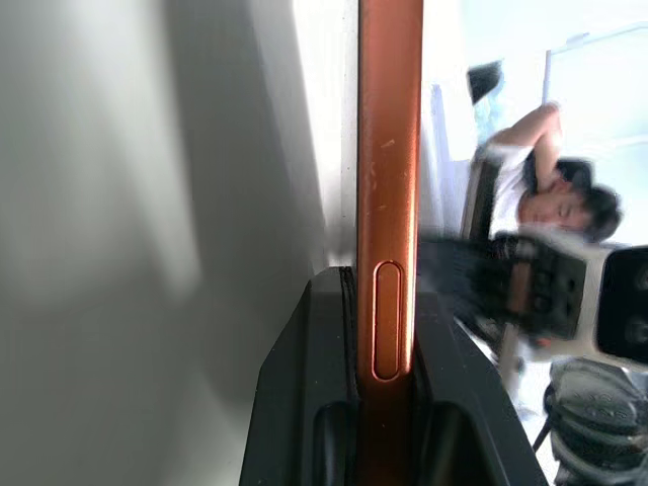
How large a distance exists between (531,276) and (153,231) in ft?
0.477

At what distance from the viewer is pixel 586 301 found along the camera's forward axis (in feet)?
0.488

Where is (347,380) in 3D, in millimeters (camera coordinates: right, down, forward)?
(4, 21, 60)

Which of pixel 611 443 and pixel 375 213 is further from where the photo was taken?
pixel 611 443

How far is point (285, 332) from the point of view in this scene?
72 mm

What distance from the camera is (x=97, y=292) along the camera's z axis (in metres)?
0.074

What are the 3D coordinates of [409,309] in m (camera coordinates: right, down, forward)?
(0.013, 0.010, 0.063)

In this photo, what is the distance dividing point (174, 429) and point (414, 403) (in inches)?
2.03

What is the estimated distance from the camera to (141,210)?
0.271 ft

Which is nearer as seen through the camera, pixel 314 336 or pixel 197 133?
pixel 314 336

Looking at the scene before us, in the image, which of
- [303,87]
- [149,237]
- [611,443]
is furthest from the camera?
[611,443]

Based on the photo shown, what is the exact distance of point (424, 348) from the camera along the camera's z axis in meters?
0.066

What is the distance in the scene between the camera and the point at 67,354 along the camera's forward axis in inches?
2.72

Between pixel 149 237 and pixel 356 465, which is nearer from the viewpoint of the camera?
pixel 356 465

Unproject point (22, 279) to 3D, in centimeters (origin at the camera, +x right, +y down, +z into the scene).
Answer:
(-5.0, 0.6, 6.5)

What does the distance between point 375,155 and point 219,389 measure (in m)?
0.065

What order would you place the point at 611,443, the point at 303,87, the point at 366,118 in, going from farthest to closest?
the point at 611,443
the point at 303,87
the point at 366,118

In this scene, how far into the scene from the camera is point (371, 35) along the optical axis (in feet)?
0.200

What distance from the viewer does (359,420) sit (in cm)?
6.2

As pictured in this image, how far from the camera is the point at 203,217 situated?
96 millimetres

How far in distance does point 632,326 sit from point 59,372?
0.166 metres

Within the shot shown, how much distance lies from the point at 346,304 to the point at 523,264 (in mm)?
119
